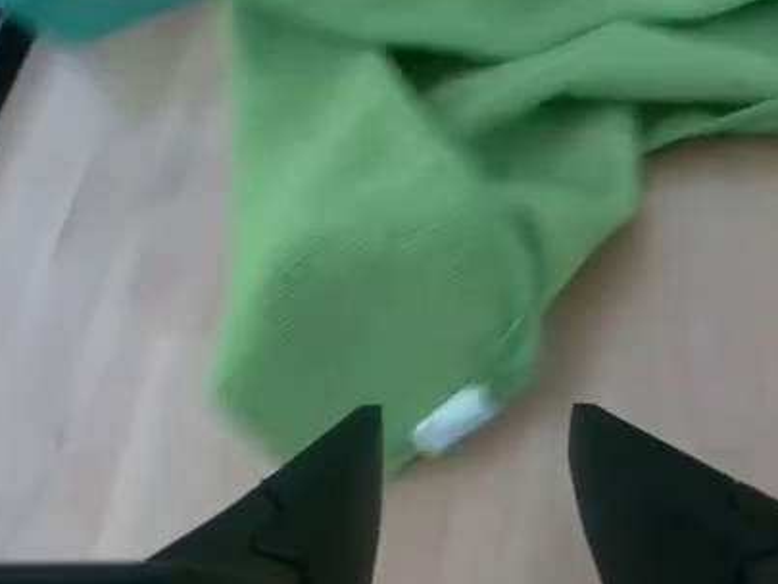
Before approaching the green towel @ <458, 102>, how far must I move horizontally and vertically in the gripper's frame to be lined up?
Right: 1 mm / up: 55 mm
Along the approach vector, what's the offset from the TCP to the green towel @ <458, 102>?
~119 mm
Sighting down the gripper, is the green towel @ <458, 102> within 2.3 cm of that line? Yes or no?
No
